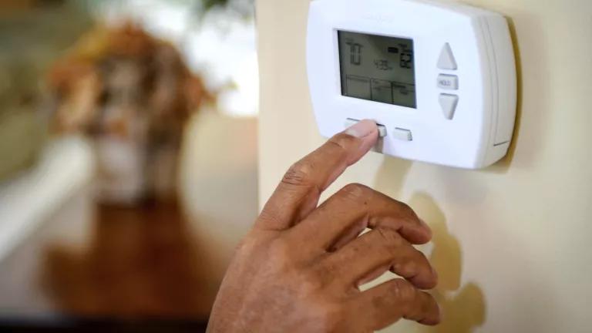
- How distant is the dried flower arrangement near (128, 109) from the thermostat display screen near (377, 68)? A rough figure will do.
- 170 cm
- Which is the far one, the surface at (556, 7) or the dried flower arrangement near (128, 109)?
- the dried flower arrangement near (128, 109)
- So how far away from us is the thermostat display screen near (377, 68) in this picture? A rough figure will do.
- 65 cm
- What is the distance between the surface at (556, 7) and the surface at (110, 48), measured point to point? A rough figure will do.
- 172 cm
- Estimate depth: the surface at (543, 99). A rough figure will do.
- 61 cm
- Say the depth of the surface at (558, 275). A rough figure will do.
- 62 cm
- How far is the surface at (543, 99) away from the surface at (558, 275)? A rough figure will do.
- 10 cm
